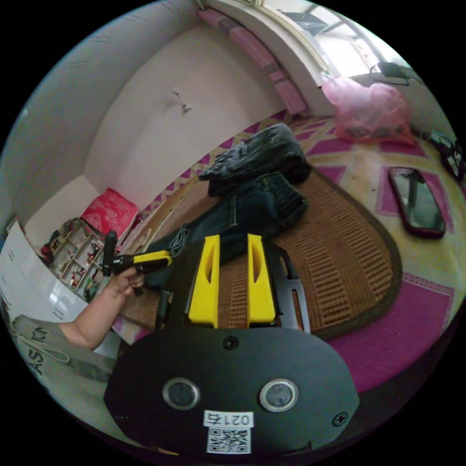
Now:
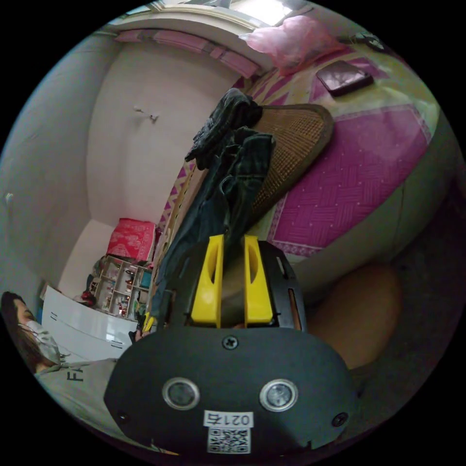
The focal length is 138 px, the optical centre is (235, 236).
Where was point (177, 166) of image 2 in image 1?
[185, 166]
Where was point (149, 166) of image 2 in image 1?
[159, 152]
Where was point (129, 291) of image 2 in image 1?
[88, 265]
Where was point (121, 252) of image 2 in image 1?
[94, 222]
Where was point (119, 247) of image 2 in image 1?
[95, 216]
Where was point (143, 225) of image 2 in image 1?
[126, 206]
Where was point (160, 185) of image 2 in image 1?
[161, 175]
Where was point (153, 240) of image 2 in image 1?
[130, 224]
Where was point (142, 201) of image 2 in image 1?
[137, 182]
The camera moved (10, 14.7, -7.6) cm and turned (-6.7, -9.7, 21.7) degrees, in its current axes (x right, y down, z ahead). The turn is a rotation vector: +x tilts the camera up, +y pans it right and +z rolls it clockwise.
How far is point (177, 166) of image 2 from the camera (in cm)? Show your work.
In image 1: (185, 166)
Lens distortion: too large to triangulate
Depth by eye ~ 221.7 cm
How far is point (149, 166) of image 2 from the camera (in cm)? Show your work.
In image 1: (159, 152)
Lens distortion: too large to triangulate
Depth by eye ~ 210.9 cm
